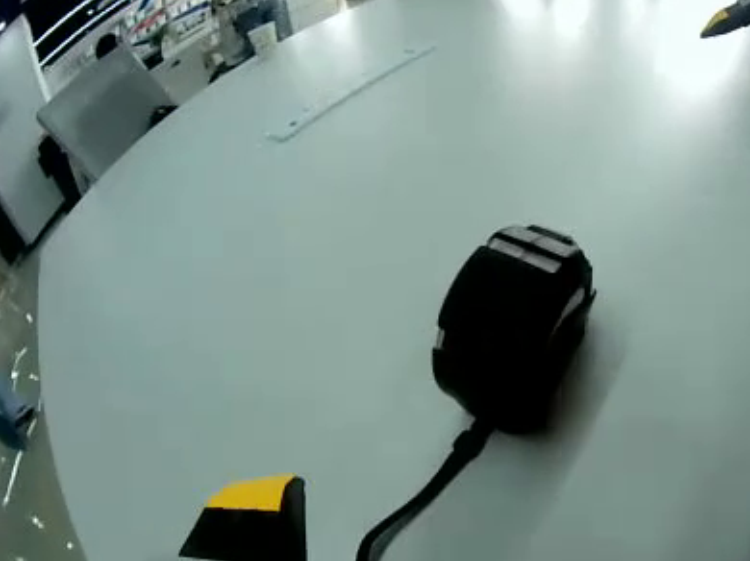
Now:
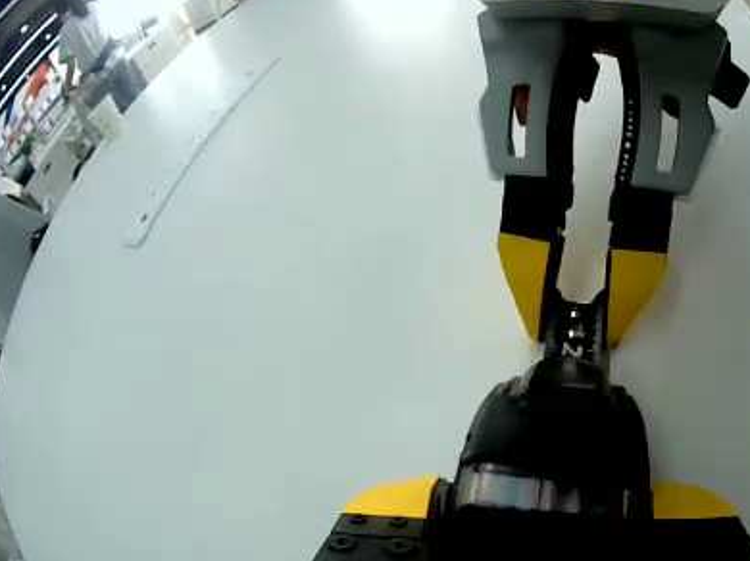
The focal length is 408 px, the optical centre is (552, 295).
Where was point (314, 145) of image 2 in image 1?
[451, 118]
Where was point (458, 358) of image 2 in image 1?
hidden
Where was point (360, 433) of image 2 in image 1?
[424, 285]
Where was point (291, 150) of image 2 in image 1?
[432, 116]
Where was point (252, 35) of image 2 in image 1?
[413, 21]
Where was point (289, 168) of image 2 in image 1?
[428, 127]
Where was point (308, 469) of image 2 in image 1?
[376, 298]
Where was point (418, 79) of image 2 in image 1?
[539, 97]
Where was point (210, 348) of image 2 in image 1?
[331, 216]
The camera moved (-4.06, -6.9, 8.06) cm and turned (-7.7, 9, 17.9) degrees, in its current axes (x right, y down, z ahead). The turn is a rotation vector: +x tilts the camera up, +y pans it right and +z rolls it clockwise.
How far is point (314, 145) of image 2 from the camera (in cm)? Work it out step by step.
Same point in image 1: (451, 118)
Lens distortion: too large to triangulate
Depth ≈ 26.1 cm
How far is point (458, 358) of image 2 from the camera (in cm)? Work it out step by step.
Same point in image 1: hidden, so can't triangulate
Depth ≈ 17.9 cm
